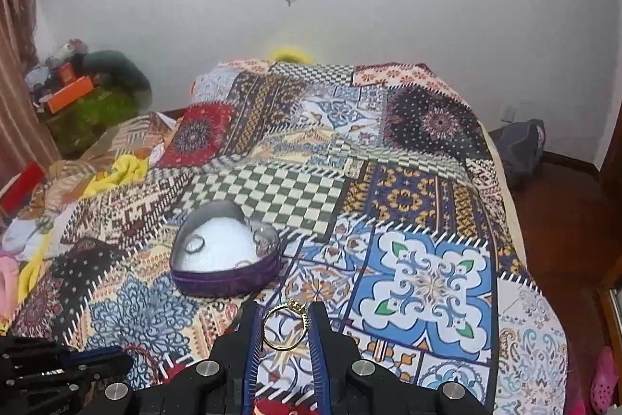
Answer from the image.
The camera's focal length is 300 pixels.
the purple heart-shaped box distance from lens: 0.25 meters
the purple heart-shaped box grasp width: 0.10 meters
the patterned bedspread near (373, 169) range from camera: 0.37 meters
